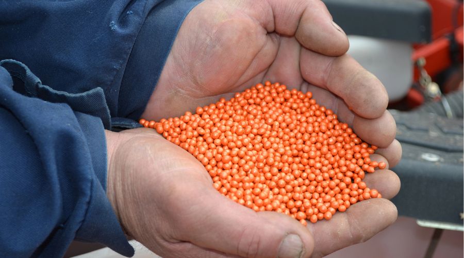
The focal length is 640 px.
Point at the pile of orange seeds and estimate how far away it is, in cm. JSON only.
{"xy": [276, 151], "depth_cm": 41.4}
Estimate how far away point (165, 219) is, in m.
0.355
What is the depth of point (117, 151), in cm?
38.7
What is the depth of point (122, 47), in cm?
40.4
